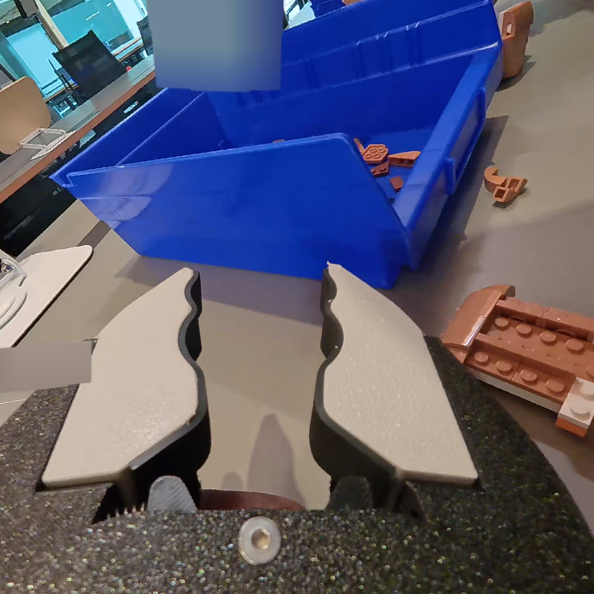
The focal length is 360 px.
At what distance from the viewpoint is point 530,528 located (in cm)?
5.9

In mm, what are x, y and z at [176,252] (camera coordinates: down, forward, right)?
(-40, 305, -108)

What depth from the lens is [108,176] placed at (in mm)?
243

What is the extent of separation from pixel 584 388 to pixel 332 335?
3.74 inches

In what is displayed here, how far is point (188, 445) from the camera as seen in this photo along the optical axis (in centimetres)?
6.9

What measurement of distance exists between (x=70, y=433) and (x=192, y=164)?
6.36 inches

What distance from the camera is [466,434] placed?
2.84 inches

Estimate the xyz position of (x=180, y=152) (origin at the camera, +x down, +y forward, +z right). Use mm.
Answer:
(-158, 376, -128)

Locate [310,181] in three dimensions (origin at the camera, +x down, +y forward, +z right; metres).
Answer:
(-0.053, 0.164, 0.005)

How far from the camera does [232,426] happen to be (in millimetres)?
187

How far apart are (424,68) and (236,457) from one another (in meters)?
0.311

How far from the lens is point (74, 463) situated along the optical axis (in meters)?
0.060

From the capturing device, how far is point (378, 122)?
0.336m

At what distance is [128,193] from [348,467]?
24.9 cm

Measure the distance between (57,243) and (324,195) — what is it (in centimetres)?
46.0

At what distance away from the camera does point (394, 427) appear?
7.2cm

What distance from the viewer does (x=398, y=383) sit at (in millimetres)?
82

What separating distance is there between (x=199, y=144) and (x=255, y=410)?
0.324m
